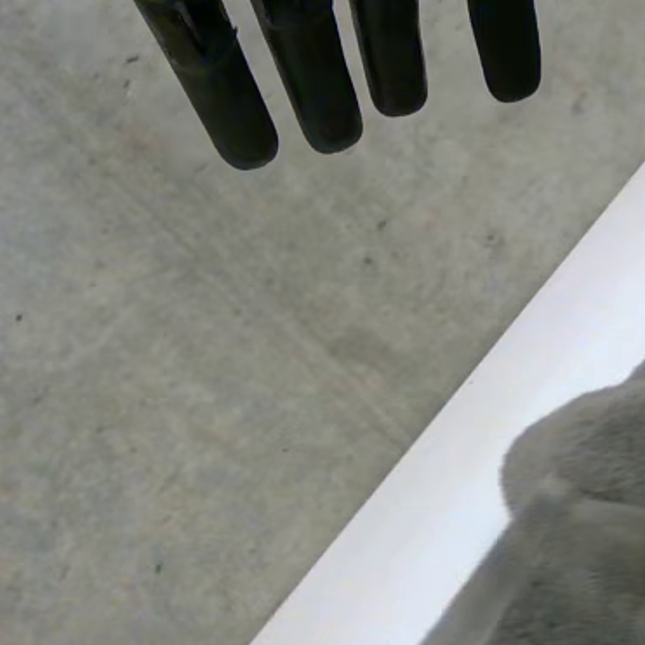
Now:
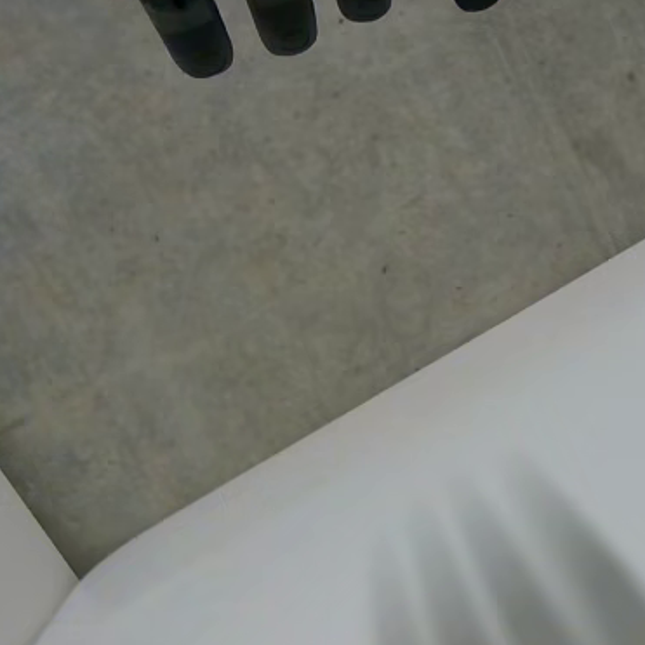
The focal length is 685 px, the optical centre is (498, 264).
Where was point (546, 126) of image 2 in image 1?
[295, 342]
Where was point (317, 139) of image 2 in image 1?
[28, 458]
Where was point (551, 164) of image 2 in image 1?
[314, 379]
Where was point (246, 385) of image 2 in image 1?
out of view
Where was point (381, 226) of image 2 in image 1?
[139, 522]
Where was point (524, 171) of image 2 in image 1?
[286, 398]
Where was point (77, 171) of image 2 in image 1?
out of view
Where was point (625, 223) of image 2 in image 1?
[411, 408]
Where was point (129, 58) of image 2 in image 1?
out of view
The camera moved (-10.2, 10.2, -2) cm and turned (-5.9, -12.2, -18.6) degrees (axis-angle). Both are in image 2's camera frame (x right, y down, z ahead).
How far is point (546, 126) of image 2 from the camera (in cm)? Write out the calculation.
In image 1: (295, 342)
Lens distortion: small
With the camera's turn undone = (295, 342) rotated by (5.9, 12.2, 18.6) degrees = (442, 228)
Shift in x = 442 - 546 = -104 px
Pixels from centre = 442 - 498 = -56 px
Depth = (focal length * move right - pixels from centre * move ahead) / shift = (685 * (-10.2) - (-56) * (-2)) / (-104) = (-6987 - 112) / (-104) = -7099 / (-104) = 68.3 cm
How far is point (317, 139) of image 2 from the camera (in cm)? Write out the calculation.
In image 1: (28, 458)
Lens distortion: too large to triangulate
Depth ~ 62.4 cm
